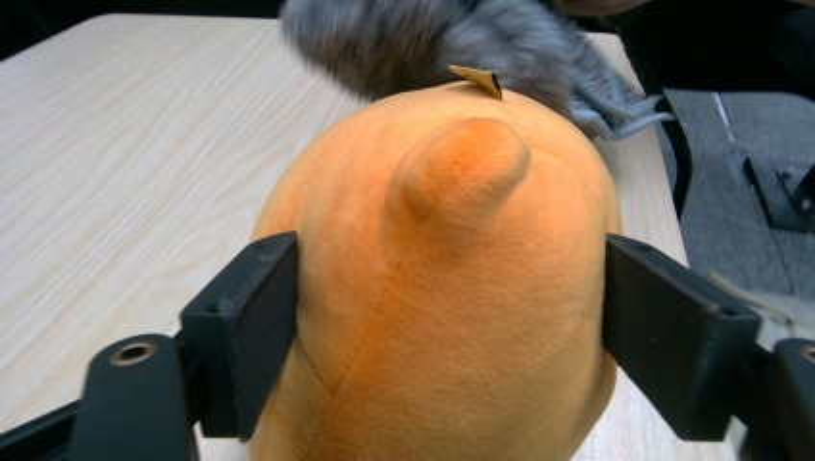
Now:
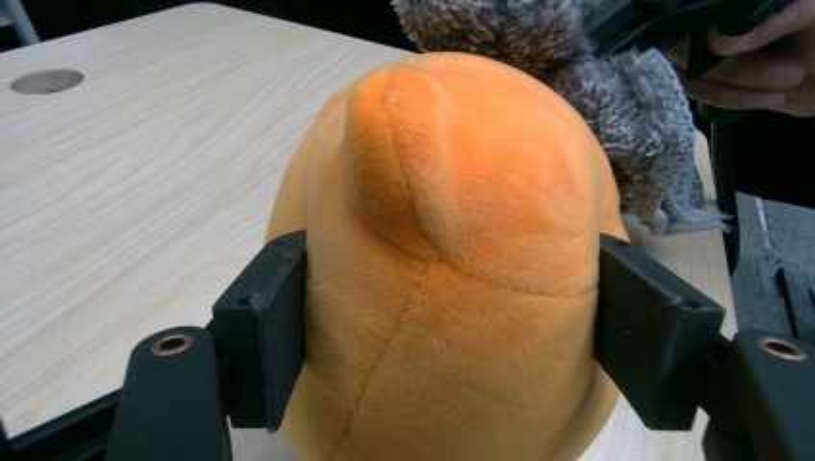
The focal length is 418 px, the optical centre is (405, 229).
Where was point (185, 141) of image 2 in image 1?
[107, 164]
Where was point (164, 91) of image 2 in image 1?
[77, 117]
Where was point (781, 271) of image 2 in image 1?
[747, 161]
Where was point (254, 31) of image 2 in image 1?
[163, 35]
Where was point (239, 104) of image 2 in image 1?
[157, 114]
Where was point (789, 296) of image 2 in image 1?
[758, 183]
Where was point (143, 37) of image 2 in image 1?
[44, 65]
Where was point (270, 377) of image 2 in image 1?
on the gripper
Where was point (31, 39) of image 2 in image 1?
out of view
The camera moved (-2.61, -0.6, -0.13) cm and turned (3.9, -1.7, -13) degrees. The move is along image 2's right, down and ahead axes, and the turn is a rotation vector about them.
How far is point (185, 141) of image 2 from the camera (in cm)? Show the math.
In image 1: (107, 164)
Lens distortion: small
Corrected for the turn = (107, 164) rotated by (-3.9, 1.7, 13) degrees = (147, 132)
Disparity in x = 147 - 185 = -38 px
Pixels from centre = 147 - 405 = -258 px
Depth = (focal length * move right - pixels from centre * move ahead) / disparity = (418 * (-2.61) - (-258) * (-0.13)) / (-38) = (-1090.98 - 33.54) / (-38) = -1124.52 / (-38) = 29.6 cm
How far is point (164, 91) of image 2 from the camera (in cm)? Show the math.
In image 1: (77, 117)
Lens distortion: small
Corrected for the turn = (77, 117) rotated by (-3.9, 1.7, 13) degrees = (132, 83)
Disparity in x = 132 - 164 = -32 px
Pixels from centre = 132 - 405 = -273 px
Depth = (focal length * move right - pixels from centre * move ahead) / disparity = (418 * (-2.61) - (-273) * (-0.13)) / (-32) = (-1090.98 - 35.49) / (-32) = -1126.47 / (-32) = 35.2 cm
